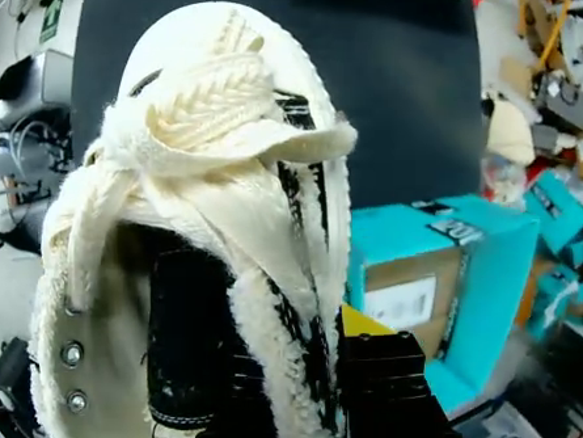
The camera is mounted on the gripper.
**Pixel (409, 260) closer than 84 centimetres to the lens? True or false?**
true

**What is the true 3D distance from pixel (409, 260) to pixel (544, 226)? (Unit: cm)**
117.3

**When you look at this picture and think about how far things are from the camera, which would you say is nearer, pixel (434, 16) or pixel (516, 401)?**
pixel (434, 16)

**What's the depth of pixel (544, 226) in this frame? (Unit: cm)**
95.9

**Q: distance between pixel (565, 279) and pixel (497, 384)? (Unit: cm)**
226.5

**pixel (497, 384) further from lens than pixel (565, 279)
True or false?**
true

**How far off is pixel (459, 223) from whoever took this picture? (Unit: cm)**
29.9

